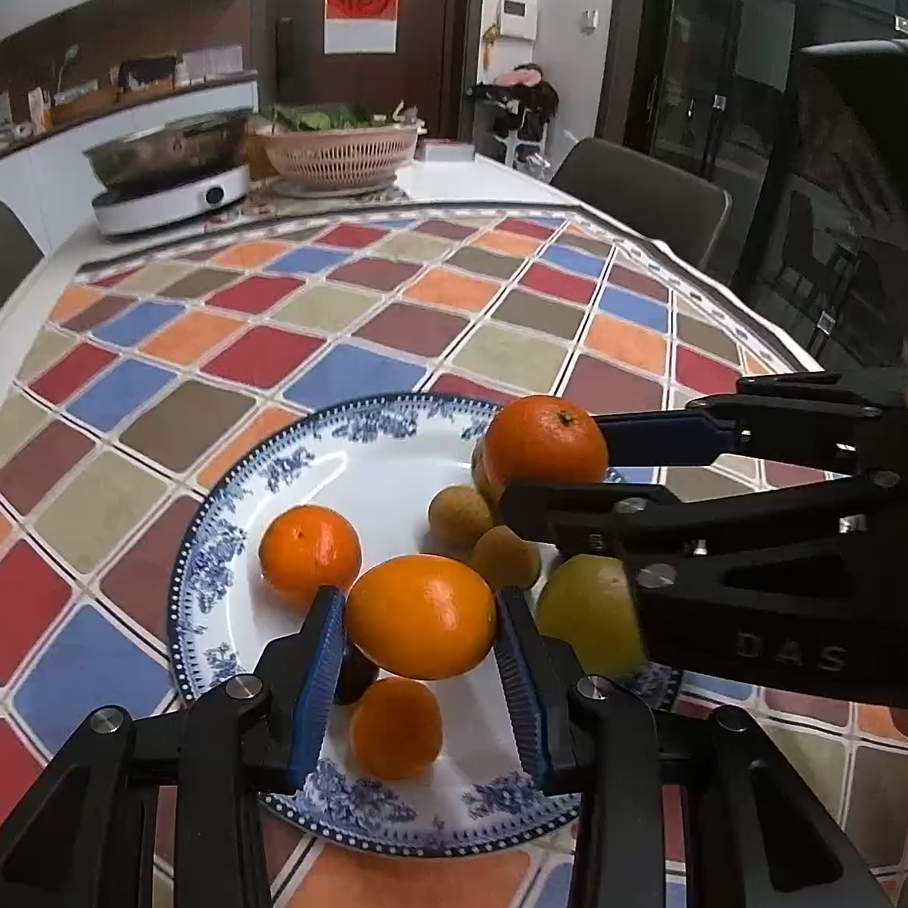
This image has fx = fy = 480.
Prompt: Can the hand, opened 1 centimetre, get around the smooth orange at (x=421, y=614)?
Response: No.

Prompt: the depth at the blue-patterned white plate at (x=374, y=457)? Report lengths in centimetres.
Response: Around 23.7 centimetres.

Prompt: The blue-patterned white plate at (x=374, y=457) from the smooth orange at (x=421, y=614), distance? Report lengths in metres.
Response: Around 0.147 metres.

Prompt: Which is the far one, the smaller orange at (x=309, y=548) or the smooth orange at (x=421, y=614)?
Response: The smaller orange.

